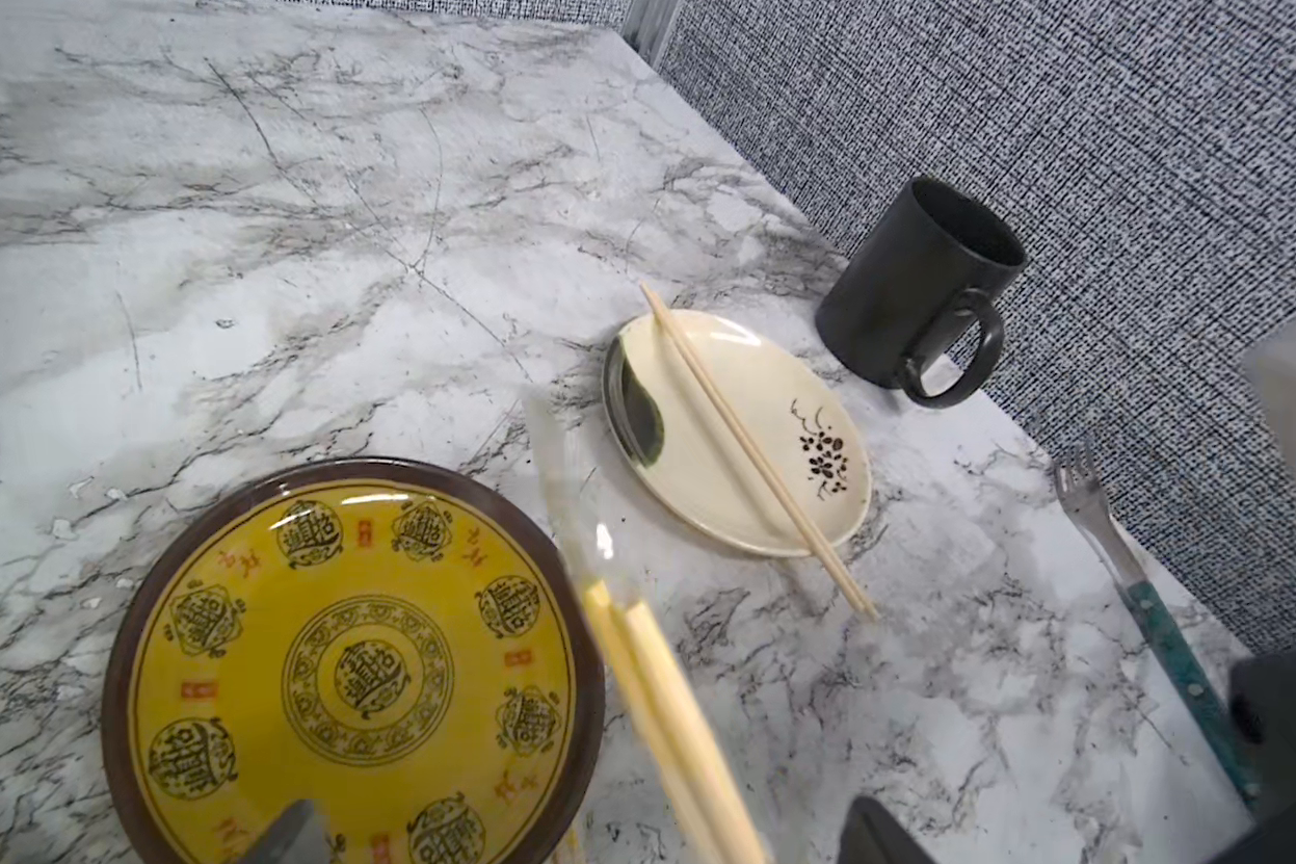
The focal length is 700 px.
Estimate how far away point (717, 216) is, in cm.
49.8
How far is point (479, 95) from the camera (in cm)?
48.4
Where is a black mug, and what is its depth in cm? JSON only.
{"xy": [931, 270], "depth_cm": 38.8}
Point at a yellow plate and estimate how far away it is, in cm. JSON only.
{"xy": [355, 660], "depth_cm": 22.6}
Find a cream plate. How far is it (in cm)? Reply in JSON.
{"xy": [688, 461], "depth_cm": 33.0}
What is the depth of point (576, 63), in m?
0.571
